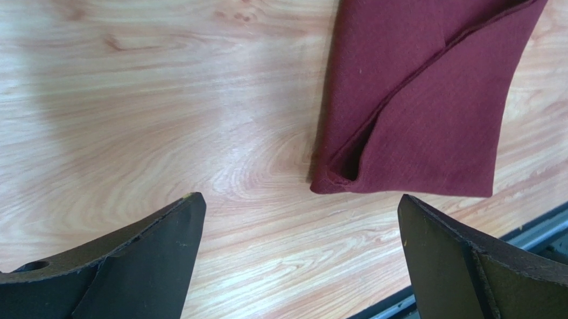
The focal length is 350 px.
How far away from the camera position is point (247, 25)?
0.700ft

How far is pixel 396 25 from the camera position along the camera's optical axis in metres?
0.265

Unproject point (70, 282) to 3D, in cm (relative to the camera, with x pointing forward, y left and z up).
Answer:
(6.6, 3.9, -2.3)

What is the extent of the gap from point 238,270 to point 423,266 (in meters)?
0.170

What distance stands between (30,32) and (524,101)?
451 millimetres

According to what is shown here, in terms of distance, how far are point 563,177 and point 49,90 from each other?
0.620 metres

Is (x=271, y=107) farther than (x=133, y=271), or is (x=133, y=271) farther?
(x=271, y=107)

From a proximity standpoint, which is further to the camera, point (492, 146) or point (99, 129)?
point (492, 146)

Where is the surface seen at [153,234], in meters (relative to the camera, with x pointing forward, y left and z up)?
(0.100, 0.037, -0.021)

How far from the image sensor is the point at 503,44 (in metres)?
0.331

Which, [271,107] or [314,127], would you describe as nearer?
[271,107]

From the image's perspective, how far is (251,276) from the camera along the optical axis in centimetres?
26.5

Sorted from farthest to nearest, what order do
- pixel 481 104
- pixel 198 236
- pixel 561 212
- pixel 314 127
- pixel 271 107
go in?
pixel 561 212 > pixel 481 104 > pixel 314 127 > pixel 271 107 > pixel 198 236

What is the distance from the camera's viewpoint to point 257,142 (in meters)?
0.238

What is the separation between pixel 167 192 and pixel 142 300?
12.9cm

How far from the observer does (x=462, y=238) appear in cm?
9.2

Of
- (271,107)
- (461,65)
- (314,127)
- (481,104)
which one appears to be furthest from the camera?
(481,104)

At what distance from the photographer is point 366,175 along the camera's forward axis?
28.3 cm

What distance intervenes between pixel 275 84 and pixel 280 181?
69 millimetres

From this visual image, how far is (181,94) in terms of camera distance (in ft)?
0.676

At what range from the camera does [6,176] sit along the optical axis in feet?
0.581

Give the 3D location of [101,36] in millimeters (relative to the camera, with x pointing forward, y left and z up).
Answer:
(180, 92, 62)

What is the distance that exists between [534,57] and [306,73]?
30.0 centimetres
